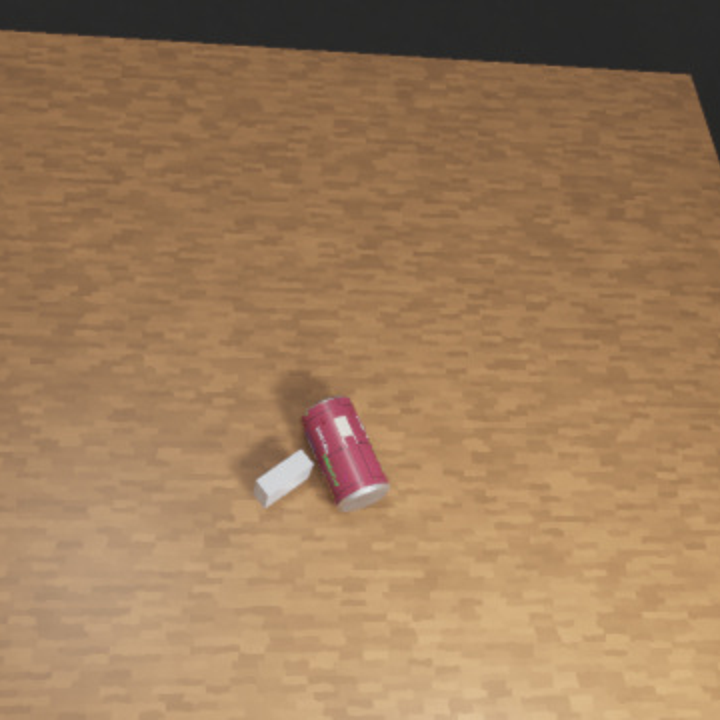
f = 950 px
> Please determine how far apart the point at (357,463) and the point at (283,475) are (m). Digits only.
0.085
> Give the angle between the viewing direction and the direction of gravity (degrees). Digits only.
31
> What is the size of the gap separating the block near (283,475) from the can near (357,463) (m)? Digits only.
0.010
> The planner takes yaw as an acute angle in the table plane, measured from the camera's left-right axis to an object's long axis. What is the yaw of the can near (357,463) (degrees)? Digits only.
66
